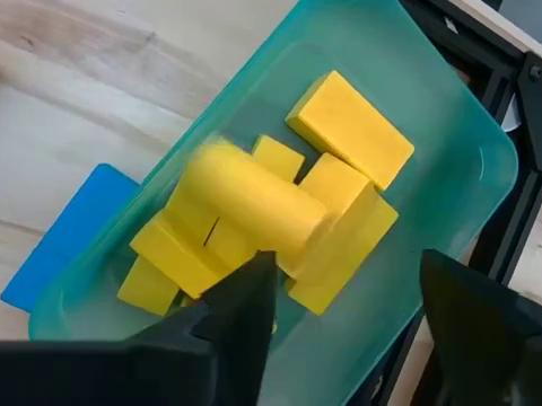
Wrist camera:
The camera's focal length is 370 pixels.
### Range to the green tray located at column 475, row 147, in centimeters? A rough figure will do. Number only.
18

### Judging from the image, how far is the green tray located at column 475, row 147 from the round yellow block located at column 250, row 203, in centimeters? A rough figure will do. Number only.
12

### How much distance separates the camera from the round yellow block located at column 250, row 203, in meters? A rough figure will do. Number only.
0.17

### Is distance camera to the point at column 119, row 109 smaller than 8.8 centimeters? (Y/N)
N

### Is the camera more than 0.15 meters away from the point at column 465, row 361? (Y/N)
N

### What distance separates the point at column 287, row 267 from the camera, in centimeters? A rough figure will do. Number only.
17

